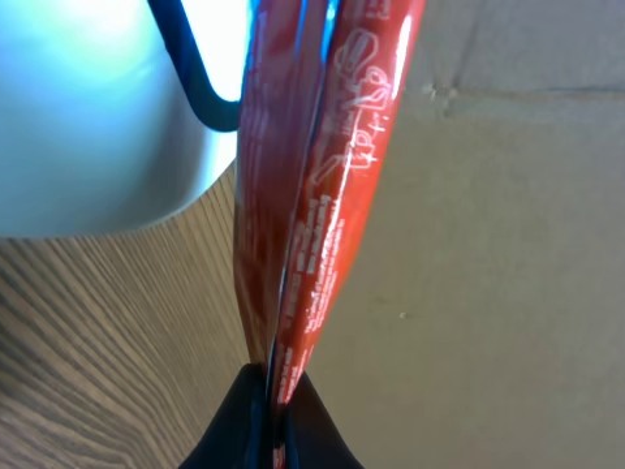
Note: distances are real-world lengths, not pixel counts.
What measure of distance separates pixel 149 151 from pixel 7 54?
2.5cm

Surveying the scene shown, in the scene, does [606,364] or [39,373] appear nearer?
[39,373]

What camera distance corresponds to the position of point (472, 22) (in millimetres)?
187

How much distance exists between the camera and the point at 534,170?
0.23 metres

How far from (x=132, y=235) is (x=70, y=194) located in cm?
9.4

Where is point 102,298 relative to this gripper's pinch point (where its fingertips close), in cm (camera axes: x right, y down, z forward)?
(-6.7, -1.2, 5.0)

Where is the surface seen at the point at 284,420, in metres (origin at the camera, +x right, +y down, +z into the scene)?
(-0.005, 0.031, 0.071)

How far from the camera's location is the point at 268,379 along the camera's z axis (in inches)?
2.83

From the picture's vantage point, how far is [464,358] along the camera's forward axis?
368mm

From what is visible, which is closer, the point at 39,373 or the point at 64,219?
the point at 64,219

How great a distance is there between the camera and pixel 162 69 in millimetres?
65

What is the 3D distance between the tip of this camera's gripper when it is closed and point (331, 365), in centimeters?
34.8

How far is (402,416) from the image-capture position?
471 millimetres

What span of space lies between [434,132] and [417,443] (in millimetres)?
423

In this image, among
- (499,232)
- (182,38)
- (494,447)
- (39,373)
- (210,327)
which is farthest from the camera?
(494,447)

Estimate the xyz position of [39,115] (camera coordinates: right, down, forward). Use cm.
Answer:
(-3.9, -1.7, 5.8)

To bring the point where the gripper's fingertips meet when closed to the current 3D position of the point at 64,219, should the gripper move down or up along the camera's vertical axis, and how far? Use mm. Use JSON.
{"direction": "up", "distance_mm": 37}

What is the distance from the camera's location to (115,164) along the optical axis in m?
0.07

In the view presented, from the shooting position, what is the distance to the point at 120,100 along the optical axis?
0.205 ft

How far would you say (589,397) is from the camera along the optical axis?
1.207 ft

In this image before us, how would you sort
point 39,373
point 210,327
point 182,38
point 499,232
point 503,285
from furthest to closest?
point 503,285, point 499,232, point 210,327, point 39,373, point 182,38

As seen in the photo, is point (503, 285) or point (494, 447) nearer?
point (503, 285)

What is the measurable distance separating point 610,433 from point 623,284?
8.10 inches

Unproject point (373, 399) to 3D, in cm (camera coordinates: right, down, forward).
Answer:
(6.4, 17.7, 46.0)

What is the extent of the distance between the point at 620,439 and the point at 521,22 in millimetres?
396

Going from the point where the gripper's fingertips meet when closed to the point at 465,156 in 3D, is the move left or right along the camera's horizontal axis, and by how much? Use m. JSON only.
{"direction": "right", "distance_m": 0.089}

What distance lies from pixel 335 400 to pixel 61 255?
416mm
